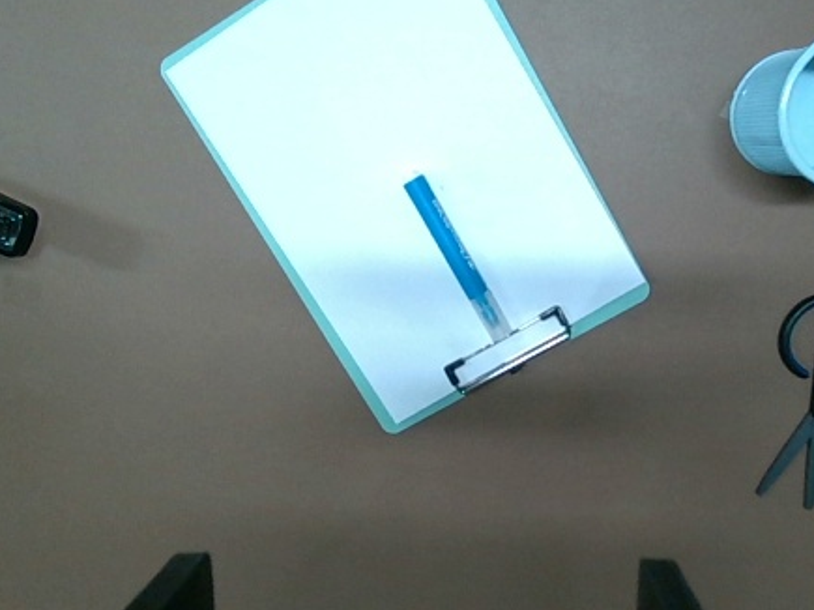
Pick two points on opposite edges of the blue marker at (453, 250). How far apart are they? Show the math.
True size ≈ 12.8 cm
Edge pixels: (413, 180), (504, 337)
Size in pixels = √((504 − 413)² + (337 − 180)²) = 181 px
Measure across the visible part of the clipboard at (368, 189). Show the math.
True size ≈ 22.0 cm
Edge pixels: (270, 246), (543, 90)
Size in pixels = √((543 − 270)² + (246 − 90)²) = 314 px
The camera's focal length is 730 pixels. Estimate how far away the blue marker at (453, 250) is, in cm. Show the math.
Depth = focal length × true size ÷ size in pixels = 730 × 12.8 ÷ 181 = 51.6 cm
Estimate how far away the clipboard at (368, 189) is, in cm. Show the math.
Depth = focal length × true size ÷ size in pixels = 730 × 22.0 ÷ 314 = 51.1 cm
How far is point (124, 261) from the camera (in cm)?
52.7
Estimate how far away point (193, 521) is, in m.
0.57
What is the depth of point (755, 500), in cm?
54.5
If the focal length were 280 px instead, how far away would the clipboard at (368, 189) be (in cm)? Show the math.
Depth = focal length × true size ÷ size in pixels = 280 × 22.0 ÷ 314 = 19.6 cm
